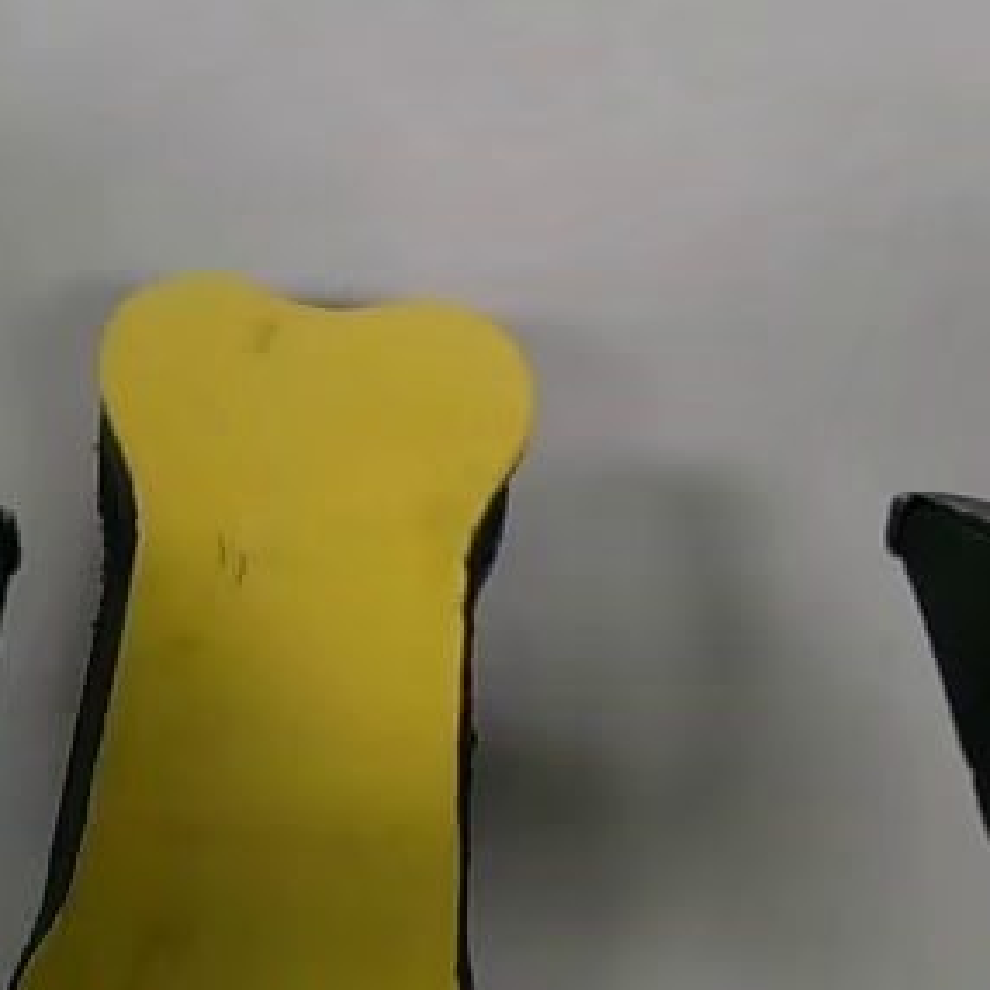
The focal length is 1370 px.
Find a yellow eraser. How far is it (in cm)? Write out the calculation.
Location: (264, 763)
Endpoints: (79, 737), (470, 792)
Size in the image = √((470 − 79)² + (792 − 737)²) = 395 px
Physical size ≈ 2.9 cm
Depth = focal length × physical size ÷ size in the image = 1370 × 2.9 ÷ 395 = 10.1 cm
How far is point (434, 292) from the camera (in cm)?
13.2
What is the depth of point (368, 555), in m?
0.106
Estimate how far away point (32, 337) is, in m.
0.127
